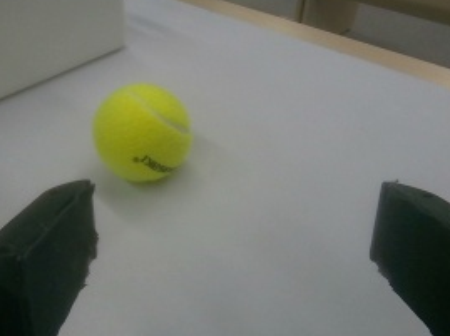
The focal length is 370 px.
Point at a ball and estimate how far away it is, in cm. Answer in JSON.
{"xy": [143, 134], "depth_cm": 22.1}
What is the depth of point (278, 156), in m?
0.287
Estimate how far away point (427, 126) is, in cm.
31.8
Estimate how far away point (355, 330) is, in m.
0.188
